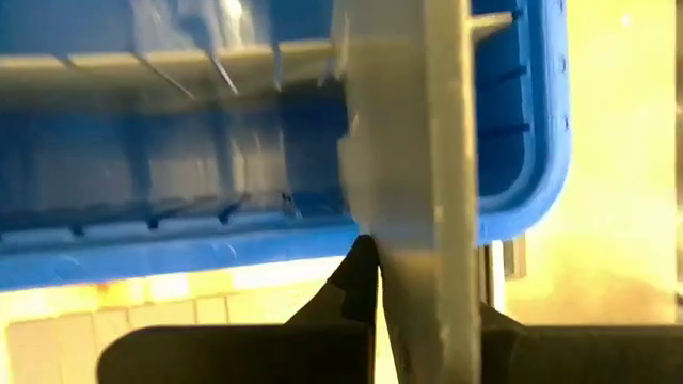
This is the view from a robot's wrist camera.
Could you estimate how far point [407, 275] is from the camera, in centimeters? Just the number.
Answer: 7.1
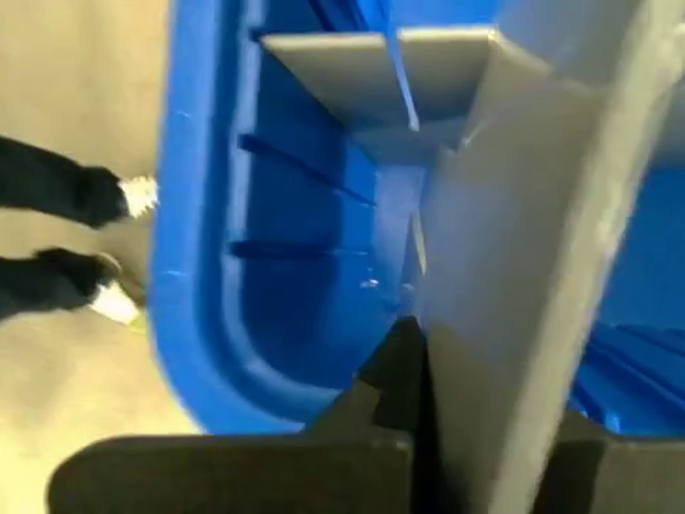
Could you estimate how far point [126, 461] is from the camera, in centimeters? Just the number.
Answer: 3.6
